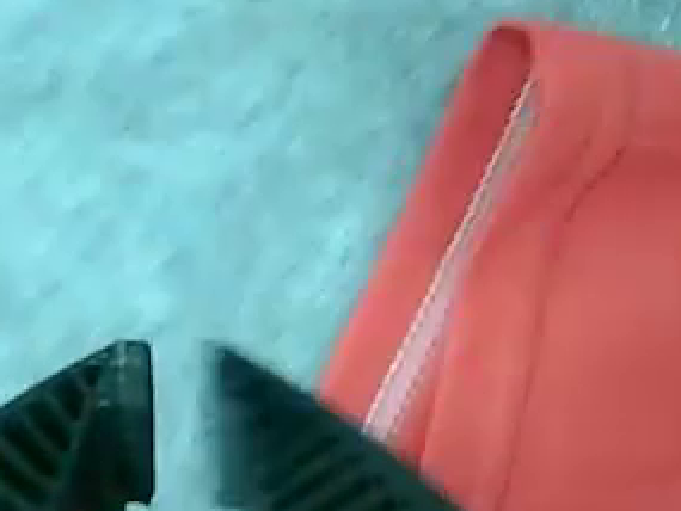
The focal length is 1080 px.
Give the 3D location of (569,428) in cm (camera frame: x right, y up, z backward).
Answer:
(4.1, -3.1, -20.7)

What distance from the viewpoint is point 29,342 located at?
7.63 inches

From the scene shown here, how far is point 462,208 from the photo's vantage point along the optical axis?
0.198 metres

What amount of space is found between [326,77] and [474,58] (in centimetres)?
2.6

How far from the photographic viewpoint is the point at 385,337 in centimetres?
20.0

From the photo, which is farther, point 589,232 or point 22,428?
point 589,232

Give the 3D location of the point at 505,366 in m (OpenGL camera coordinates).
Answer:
(0.029, -0.020, -0.203)

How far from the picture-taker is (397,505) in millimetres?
100

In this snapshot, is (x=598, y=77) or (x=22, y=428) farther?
(x=598, y=77)

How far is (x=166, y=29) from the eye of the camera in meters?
0.191

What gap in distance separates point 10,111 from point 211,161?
3.7cm

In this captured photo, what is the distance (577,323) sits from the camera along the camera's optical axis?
204 millimetres

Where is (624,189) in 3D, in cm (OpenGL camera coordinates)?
(5.0, 1.2, -20.1)

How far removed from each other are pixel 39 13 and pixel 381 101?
0.210 ft

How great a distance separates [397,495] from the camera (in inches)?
4.00

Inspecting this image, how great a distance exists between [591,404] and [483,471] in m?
0.023

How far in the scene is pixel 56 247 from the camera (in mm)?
193

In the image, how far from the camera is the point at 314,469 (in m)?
0.104

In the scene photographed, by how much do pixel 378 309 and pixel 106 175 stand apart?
0.055 meters

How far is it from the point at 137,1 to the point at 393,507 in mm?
120
